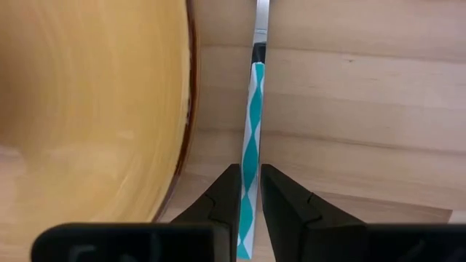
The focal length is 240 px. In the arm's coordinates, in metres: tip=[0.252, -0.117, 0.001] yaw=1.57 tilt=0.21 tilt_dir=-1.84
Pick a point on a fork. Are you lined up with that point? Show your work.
Fork: pixel (250, 131)
Where the gripper would land: (254, 170)
Offset right in the image ≈ -0.003 m
Offset up in the image ≈ 0.018 m
Image right, in the arm's axes = (cos(yaw), sin(yaw)) = (cos(1.57), sin(1.57)) = (0.001, 1.000)
Image up, in the arm's axes = (-sin(yaw), cos(yaw)) = (-1.000, 0.001)
Move = offset right × image right + offset up × image up = -0.003 × (0.001, 1.000) + 0.018 × (-1.000, 0.001) = (-0.018, -0.003) m
New position = tip + move = (0.252, -0.117) + (-0.018, -0.003) = (0.234, -0.120) m
Distance to move = √((-0.018)² + (-0.003)²) = 0.018 m
Lined up (within 0.02 m)? 0.018 < 0.02, so yes
